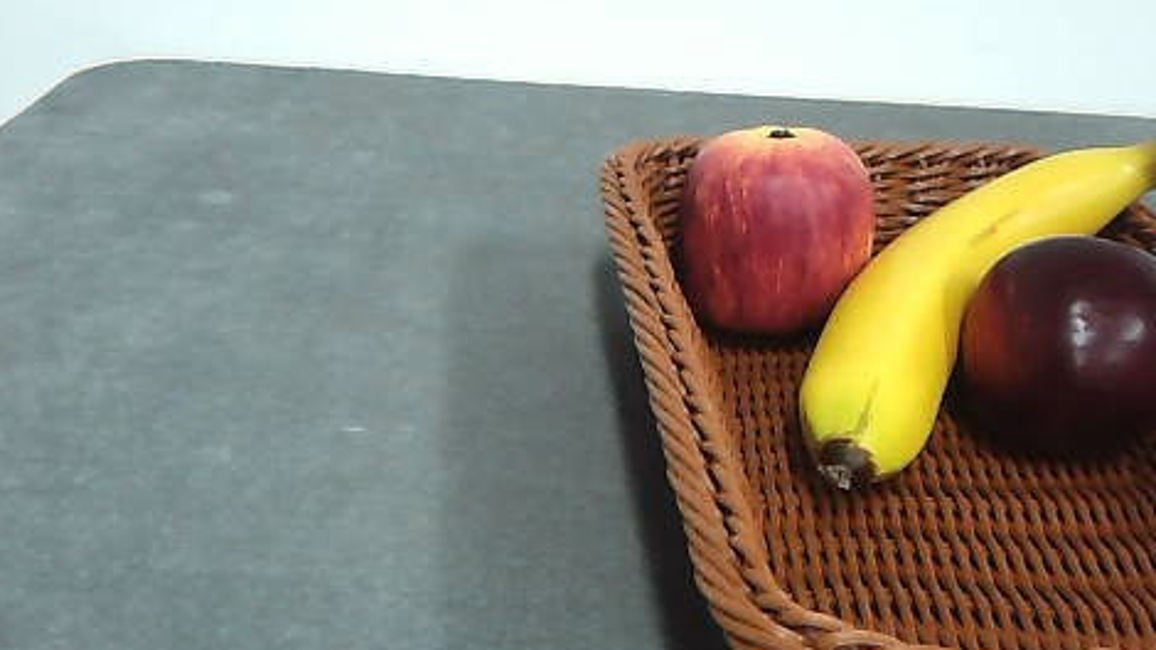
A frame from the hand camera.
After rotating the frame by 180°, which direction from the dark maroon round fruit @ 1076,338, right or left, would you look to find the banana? Right.
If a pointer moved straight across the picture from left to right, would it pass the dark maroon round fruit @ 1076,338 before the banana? No.
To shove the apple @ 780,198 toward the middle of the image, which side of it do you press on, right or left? Right.
